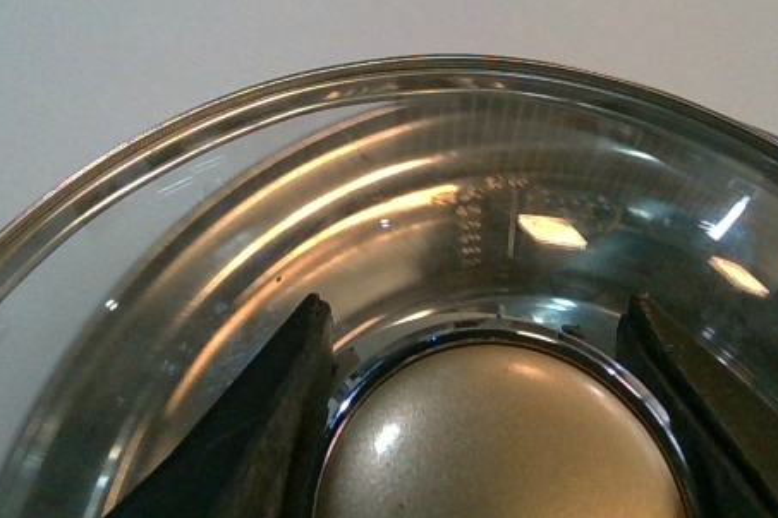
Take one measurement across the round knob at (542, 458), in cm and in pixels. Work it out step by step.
True size ≈ 3.8 cm
Opposite edges: (328, 458), (665, 458)
Apparent size = 665 - 328 = 337 px
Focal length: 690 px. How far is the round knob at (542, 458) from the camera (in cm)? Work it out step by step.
Distance from the camera = focal length * true size / apparent size = 690 * 3.8 / 337 = 7.8 cm
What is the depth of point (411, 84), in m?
0.191
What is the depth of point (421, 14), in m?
0.432
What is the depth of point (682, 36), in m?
0.405
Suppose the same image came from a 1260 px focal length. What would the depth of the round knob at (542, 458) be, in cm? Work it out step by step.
Distance from the camera = focal length * true size / apparent size = 1260 * 3.8 / 337 = 14.2 cm
